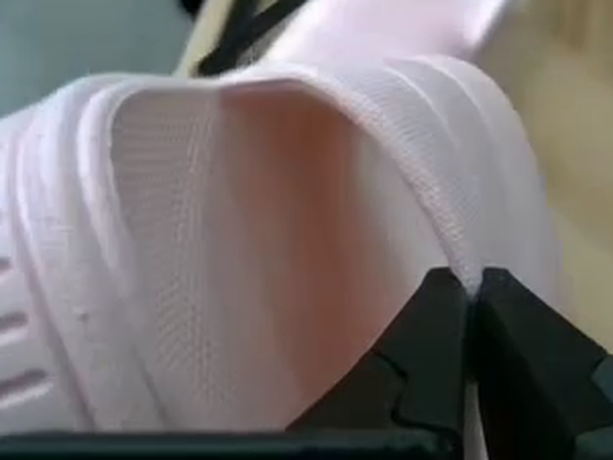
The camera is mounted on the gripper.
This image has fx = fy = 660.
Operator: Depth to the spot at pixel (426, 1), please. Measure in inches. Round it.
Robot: Depth: 15in.
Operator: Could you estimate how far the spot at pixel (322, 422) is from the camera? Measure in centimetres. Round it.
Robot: I'd estimate 6cm.
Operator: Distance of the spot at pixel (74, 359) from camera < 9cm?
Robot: No
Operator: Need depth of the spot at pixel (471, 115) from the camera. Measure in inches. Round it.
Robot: 5in.
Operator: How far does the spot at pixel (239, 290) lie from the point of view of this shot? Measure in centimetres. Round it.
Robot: Somewhere near 14cm.
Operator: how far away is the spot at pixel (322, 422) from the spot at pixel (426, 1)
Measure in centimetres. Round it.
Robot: Close to 36cm.
